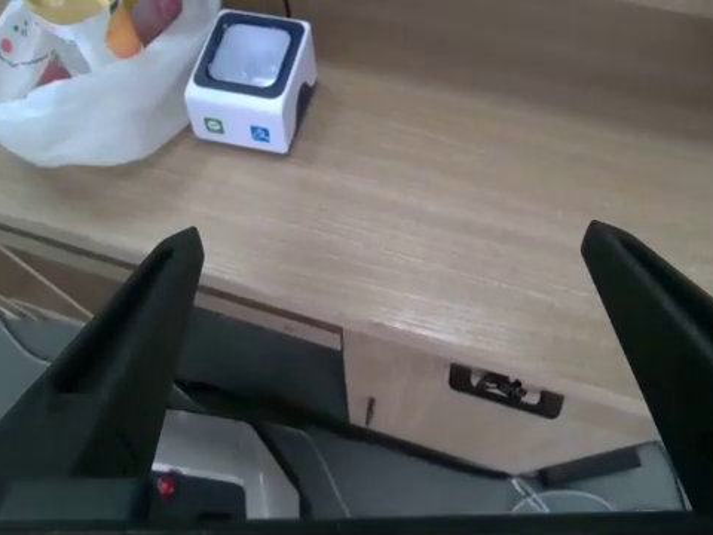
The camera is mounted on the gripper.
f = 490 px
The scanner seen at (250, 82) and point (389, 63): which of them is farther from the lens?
Point (389, 63).
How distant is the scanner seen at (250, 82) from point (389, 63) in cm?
16.3cm.
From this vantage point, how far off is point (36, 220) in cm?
42.2cm.
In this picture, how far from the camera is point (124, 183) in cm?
43.6cm.
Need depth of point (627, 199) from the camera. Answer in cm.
44.8cm.
